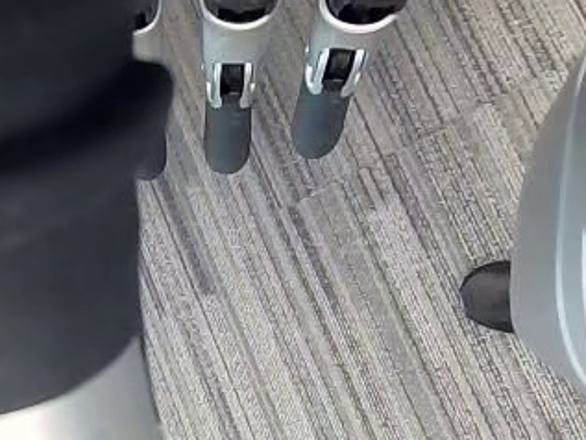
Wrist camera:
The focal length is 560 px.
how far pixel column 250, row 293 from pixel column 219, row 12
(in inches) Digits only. 19.8
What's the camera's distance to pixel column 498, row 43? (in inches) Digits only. 23.0
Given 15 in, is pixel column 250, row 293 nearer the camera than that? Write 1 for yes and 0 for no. 0
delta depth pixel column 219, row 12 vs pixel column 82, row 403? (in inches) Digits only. 4.0
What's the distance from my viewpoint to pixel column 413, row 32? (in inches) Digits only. 23.8
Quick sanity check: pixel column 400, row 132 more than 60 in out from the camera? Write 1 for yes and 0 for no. 0
